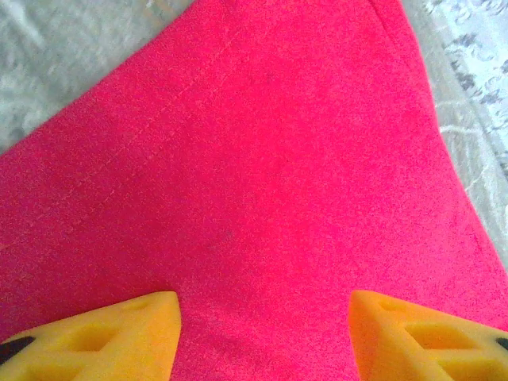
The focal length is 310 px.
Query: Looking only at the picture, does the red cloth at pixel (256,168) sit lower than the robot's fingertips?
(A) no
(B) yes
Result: A
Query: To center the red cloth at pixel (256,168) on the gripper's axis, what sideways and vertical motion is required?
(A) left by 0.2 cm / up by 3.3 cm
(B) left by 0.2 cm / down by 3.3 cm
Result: A
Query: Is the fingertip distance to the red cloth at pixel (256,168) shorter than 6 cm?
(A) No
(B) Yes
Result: B
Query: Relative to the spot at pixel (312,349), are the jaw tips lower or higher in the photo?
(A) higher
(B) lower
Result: A
